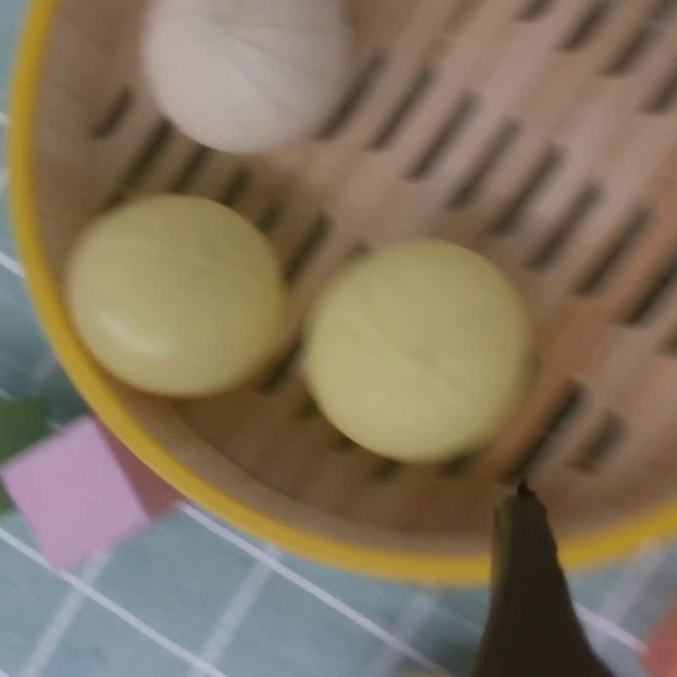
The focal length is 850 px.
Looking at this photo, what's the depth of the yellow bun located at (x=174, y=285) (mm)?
202
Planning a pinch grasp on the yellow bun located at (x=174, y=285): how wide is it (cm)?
5.3
